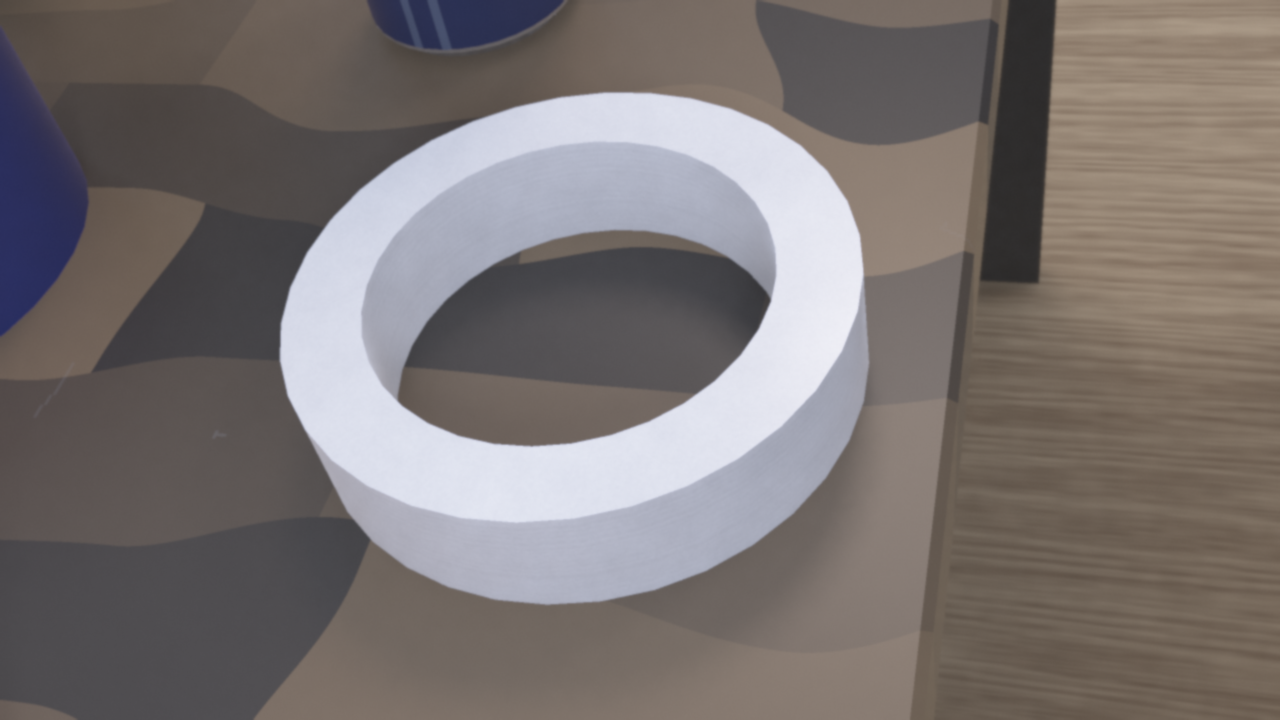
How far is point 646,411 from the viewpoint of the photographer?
275 millimetres

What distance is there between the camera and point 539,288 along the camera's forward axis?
0.989 feet

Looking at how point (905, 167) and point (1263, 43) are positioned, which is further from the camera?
point (1263, 43)

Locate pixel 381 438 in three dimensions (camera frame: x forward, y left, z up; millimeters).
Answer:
(249, 43, -13)

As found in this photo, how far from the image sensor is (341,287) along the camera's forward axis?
10.83 inches

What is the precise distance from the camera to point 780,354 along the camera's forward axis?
0.812ft

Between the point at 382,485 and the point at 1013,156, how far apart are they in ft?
3.030

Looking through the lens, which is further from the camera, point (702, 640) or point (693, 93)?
point (693, 93)

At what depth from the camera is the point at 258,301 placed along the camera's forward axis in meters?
0.312

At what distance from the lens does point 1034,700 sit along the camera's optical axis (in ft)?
3.114

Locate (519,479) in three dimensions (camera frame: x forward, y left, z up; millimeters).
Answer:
(238, 19, -19)

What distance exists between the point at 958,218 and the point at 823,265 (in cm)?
5.0

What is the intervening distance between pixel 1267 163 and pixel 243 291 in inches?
43.72

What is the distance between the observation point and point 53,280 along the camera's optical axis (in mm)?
326

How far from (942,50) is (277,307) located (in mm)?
156

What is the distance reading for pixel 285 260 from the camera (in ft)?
1.048

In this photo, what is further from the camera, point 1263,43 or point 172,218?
point 1263,43

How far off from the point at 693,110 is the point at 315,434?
9.9cm

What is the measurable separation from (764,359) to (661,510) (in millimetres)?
32

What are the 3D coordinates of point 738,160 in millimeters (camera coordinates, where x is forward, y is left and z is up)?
(281, -19, 38)

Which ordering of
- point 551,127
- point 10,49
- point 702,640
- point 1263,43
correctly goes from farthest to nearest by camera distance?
point 1263,43
point 10,49
point 551,127
point 702,640

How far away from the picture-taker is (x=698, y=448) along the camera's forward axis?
0.237 meters

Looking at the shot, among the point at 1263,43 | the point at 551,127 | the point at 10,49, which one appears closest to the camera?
the point at 551,127
